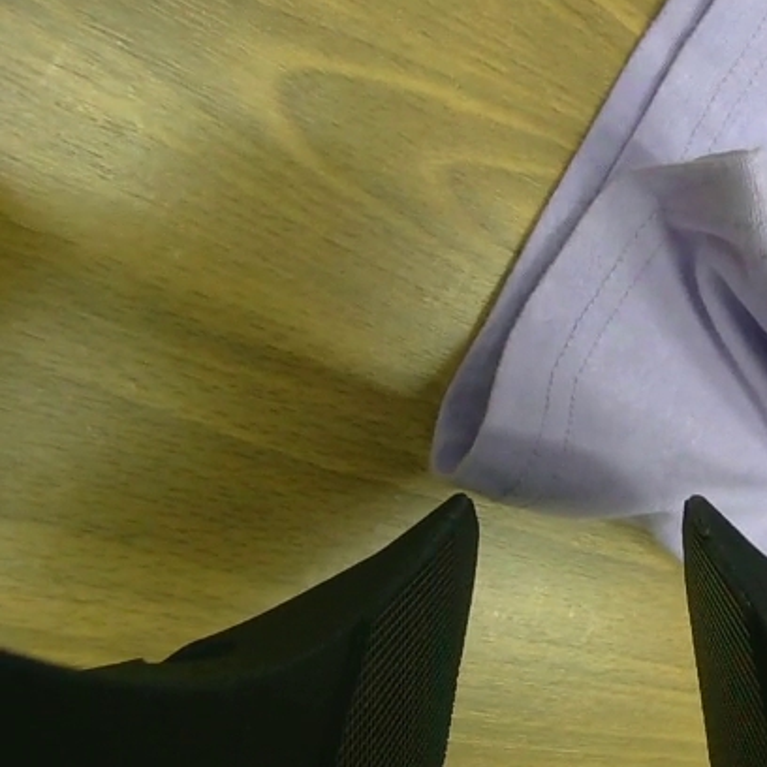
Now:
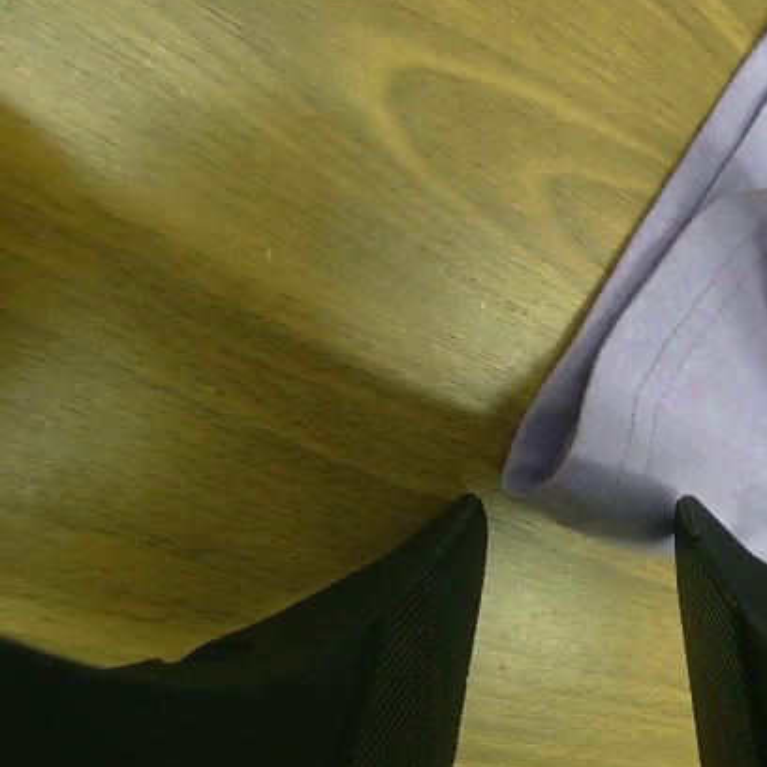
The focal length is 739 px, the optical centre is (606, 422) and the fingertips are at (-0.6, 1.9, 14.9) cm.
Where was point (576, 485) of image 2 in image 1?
[493, 460]
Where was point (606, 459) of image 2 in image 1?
[521, 433]
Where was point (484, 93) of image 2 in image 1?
[375, 90]
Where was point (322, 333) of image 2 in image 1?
[236, 326]
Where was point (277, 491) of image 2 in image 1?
[205, 477]
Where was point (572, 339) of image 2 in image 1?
[485, 321]
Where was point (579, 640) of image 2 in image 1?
[521, 610]
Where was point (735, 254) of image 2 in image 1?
[641, 231]
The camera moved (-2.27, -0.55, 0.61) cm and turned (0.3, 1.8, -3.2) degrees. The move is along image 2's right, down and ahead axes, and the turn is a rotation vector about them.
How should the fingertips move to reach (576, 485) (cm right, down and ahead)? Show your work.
In image 1: (493, 460)
Lens distortion: small
With the camera's turn undone = (493, 460) rotated by (-0.3, -1.8, 3.2) degrees = (467, 457)
Shift in x = 467 - 576 = -109 px
Pixels from centre = 467 - 606 = -139 px
Depth = (focal length × move right - pixels from centre × move ahead) / shift = (739 × (-2.27) - (-139) × 0.61) / (-109) = (-1677.53 - (-84.79)) / (-109) = -1592.74 / (-109) = 14.6 cm
Right of the camera = (x - centre x) × depth / focal length = (576 - 606) × 14.6 / 739 = -0.6 cm
Down from the camera = (y - centre y) × depth / focal length = (485 - 422) × 14.6 / 739 = 1.2 cm
Offset = (right, down, depth) - fingertips = (-0.6, 1.2, 14.6) - (-0.6, 1.9, 14.9) = (0.0, -0.7, -0.3) cm
If I closed now, would that point be between the fingertips? yes
